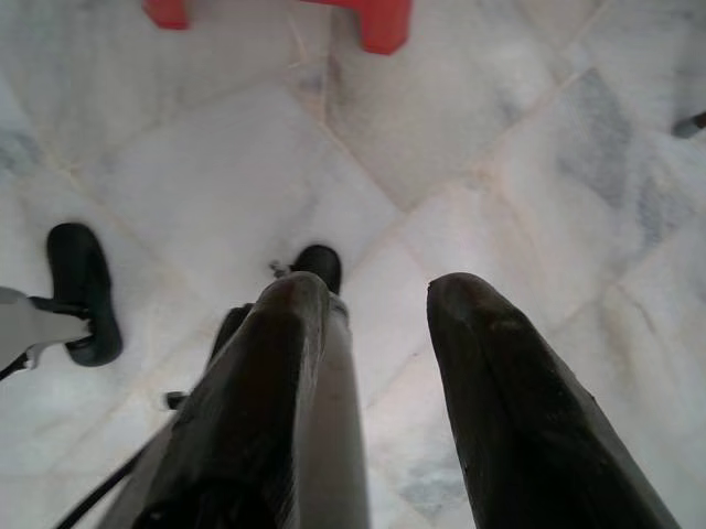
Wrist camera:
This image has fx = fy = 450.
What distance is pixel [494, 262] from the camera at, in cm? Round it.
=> 63 cm, roughly.
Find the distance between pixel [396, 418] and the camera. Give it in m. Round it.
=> Depth: 0.65 m.
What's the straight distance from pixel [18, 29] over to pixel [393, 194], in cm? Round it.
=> roughly 53 cm
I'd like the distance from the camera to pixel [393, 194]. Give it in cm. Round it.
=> 61 cm or so.
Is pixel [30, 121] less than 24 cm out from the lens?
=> No.
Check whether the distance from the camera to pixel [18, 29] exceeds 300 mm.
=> Yes.
